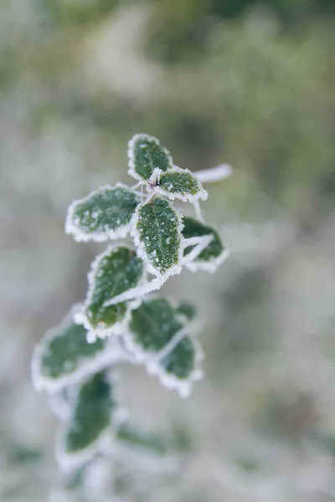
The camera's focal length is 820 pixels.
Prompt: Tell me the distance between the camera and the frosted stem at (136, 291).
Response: 17.7 cm

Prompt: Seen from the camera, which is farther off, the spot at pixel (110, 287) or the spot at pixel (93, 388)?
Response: The spot at pixel (93, 388)

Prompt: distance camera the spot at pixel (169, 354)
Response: 20.0 cm

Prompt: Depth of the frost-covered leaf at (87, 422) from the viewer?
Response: 21.7 cm

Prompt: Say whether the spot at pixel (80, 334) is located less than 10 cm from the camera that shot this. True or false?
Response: False

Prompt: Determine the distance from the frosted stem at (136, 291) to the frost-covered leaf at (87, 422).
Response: 5.6 cm

